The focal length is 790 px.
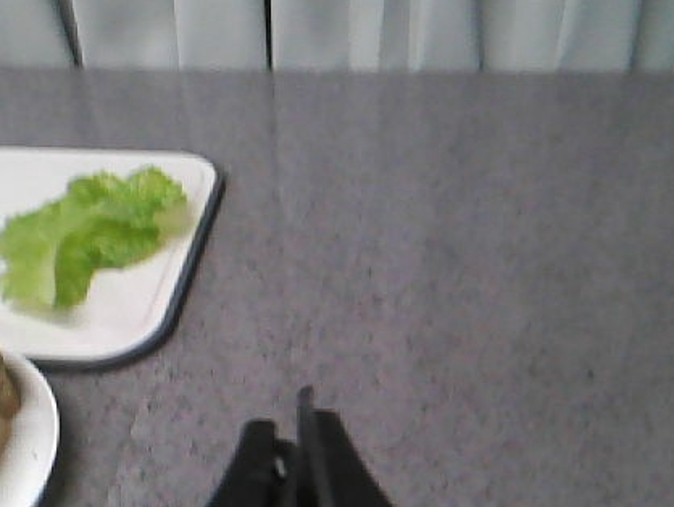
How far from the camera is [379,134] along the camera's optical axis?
2.173 feet

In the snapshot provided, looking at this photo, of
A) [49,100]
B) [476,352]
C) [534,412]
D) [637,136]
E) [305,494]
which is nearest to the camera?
[305,494]

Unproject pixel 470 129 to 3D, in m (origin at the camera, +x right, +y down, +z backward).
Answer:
(0.109, -0.102, -0.668)

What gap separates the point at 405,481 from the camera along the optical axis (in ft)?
1.241

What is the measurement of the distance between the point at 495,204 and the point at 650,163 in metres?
0.136

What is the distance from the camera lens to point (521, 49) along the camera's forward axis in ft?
2.459

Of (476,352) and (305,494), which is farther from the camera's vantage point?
(476,352)

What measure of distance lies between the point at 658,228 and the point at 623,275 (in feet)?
0.208

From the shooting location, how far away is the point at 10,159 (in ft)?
2.003

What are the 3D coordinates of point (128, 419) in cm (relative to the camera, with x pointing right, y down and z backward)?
(-10.8, 8.6, -40.6)

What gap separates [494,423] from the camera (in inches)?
16.07

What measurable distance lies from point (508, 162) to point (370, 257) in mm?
167

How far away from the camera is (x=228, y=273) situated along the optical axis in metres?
0.505

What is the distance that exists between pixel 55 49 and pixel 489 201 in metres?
0.462

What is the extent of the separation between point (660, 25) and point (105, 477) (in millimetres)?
620

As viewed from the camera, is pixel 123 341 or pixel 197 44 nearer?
pixel 123 341

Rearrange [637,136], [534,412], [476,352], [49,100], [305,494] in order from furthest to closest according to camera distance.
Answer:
[49,100] → [637,136] → [476,352] → [534,412] → [305,494]

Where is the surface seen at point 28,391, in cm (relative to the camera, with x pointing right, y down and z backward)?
(-15.9, 7.1, -40.0)

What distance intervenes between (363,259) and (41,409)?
0.223 m

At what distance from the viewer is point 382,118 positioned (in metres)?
0.685

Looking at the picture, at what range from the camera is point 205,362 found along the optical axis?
440 mm

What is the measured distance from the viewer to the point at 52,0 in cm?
74.6

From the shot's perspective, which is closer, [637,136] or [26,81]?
[637,136]
